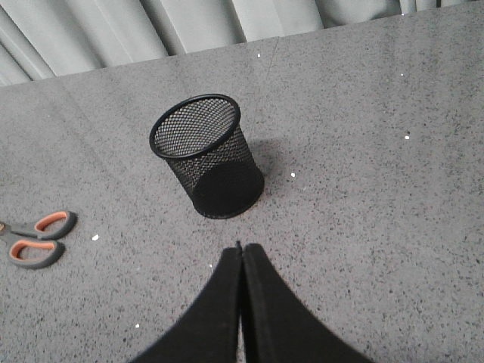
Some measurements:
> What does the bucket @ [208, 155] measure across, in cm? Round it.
Just about 7 centimetres.
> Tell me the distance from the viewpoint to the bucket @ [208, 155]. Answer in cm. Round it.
The bucket @ [208, 155] sits about 32 centimetres away.
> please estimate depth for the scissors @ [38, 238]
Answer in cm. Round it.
About 44 centimetres from the camera.
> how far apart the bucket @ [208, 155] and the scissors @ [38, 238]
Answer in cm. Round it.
~26 centimetres
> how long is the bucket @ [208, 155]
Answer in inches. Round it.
Around 5 inches, longest side.
